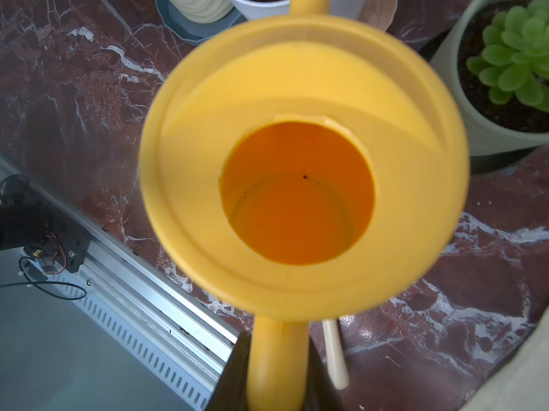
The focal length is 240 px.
<question>I want to know how far the succulent @ (537,53) is from the camera.
1. 0.144 m
2. 0.080 m</question>
<answer>1</answer>
<question>What distance separates the spot at pixel (78,377) from the camera?
1. 0.881 m
2. 0.406 m</question>
<answer>2</answer>
<question>Tell me how far into the scene the spot at pixel (369,155) sits, measured from the camera.
1. 0.067 m
2. 0.112 m</question>
<answer>1</answer>
<question>Which is closer: the spot at pixel (173,155), the spot at pixel (326,335)?
1. the spot at pixel (326,335)
2. the spot at pixel (173,155)</question>
<answer>2</answer>
<question>What depth would a depth sensor at the camera report for the spot at pixel (165,403)?
1. 0.357 m
2. 0.685 m</question>
<answer>1</answer>
<question>Range to the spot at pixel (388,230)?
1. 0.061 m
2. 0.319 m
3. 0.184 m
4. 0.106 m</question>
<answer>1</answer>
<question>Please tell me the depth of the spot at pixel (377,357) as seen from the camera.
1. 0.416 m
2. 0.988 m
3. 0.270 m
4. 0.641 m</question>
<answer>3</answer>
